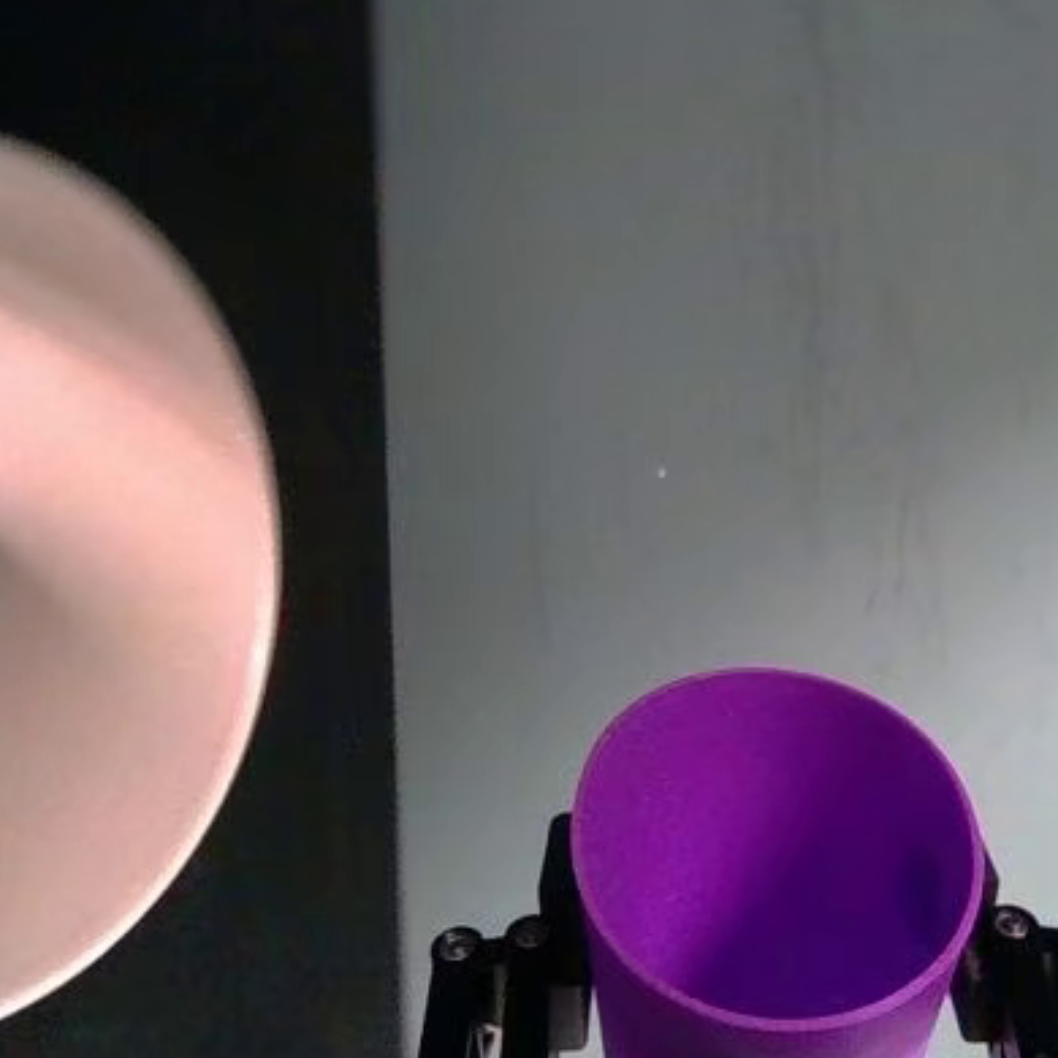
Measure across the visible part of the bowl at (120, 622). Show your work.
True size ≈ 13.2 cm
Edge pixels: (51, 158), (51, 991)
Apparent size = 991 − 158 = 833 px
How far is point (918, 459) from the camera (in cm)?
68.2
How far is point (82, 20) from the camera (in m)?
0.29
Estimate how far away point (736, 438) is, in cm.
70.6
